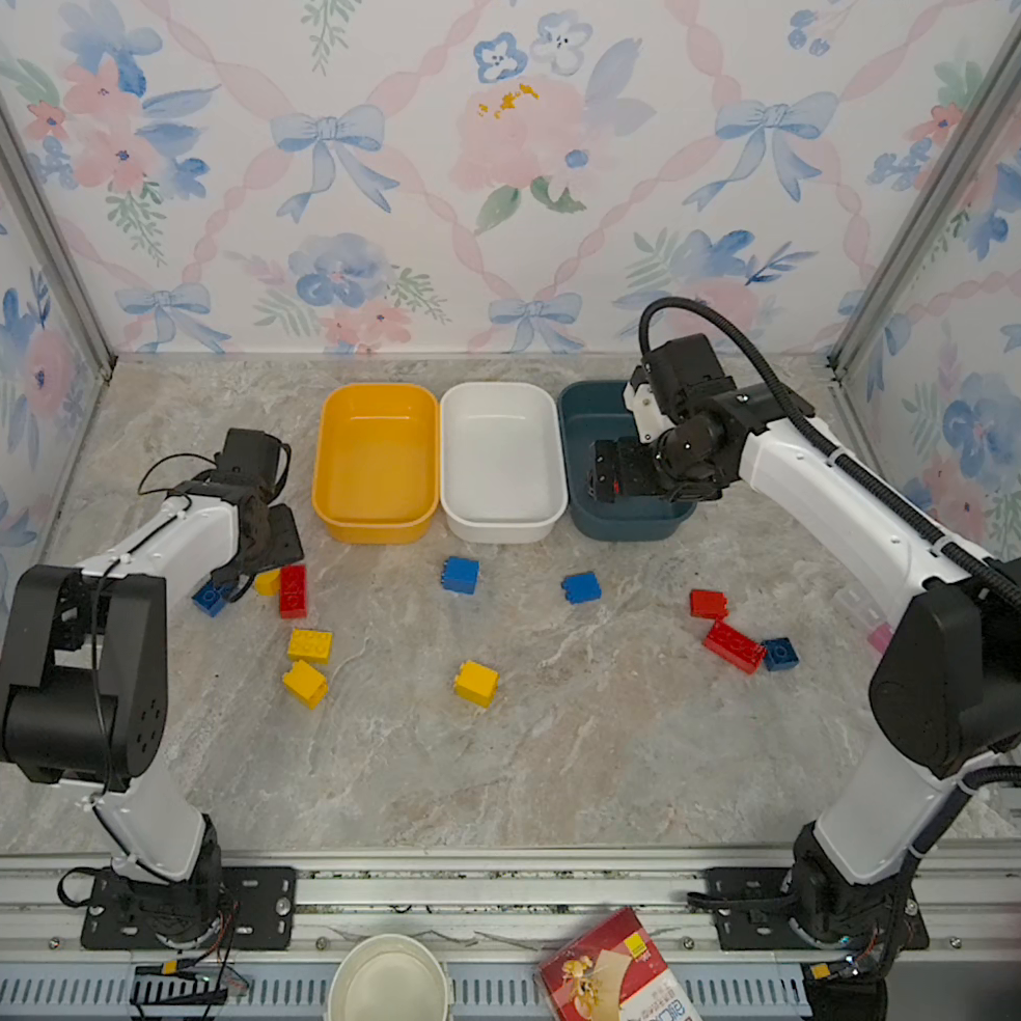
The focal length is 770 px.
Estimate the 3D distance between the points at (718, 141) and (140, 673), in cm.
91.8
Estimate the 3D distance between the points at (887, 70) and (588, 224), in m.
0.39
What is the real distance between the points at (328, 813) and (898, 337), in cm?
102.2
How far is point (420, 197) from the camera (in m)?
1.05
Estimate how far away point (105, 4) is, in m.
0.86
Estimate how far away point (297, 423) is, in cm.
115.3
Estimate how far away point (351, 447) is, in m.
1.10
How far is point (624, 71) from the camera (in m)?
0.92
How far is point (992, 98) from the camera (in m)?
0.91
